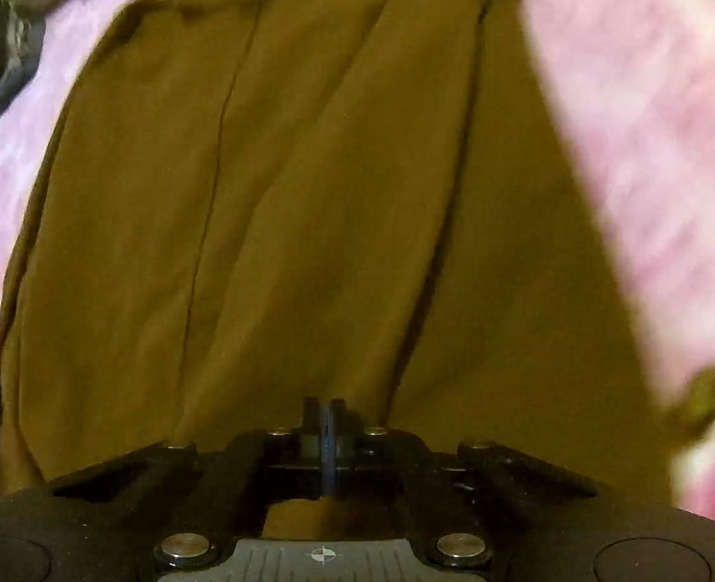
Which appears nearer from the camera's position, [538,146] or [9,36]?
[538,146]

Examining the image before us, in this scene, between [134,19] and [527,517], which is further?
[134,19]

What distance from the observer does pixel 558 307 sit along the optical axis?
195 mm

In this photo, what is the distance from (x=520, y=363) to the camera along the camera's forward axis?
0.628 ft

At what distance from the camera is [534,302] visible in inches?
7.87

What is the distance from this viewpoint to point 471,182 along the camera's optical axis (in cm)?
22.2

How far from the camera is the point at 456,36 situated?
0.829 ft

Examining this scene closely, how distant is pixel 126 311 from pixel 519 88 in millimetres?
274

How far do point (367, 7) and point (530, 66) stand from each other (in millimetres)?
127

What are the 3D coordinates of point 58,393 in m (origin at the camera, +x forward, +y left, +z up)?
(0.264, 0.201, -0.069)

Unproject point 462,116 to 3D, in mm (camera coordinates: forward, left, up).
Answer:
(233, -57, 92)

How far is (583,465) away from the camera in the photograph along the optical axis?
0.541 feet

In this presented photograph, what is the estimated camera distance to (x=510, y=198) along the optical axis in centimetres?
21.4

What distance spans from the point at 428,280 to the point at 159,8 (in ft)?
1.43

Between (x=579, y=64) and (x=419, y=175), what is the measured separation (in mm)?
126

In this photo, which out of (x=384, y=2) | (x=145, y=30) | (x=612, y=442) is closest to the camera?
(x=612, y=442)

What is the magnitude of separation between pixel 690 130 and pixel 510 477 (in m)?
0.22

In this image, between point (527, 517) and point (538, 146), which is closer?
point (527, 517)

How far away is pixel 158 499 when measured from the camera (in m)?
0.07

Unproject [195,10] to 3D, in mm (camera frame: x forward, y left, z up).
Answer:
(380, 150, 278)

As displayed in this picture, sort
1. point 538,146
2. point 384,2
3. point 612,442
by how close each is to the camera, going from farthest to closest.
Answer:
1. point 384,2
2. point 538,146
3. point 612,442

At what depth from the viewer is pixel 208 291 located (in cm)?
25.2

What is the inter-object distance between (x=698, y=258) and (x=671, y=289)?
0.074 ft
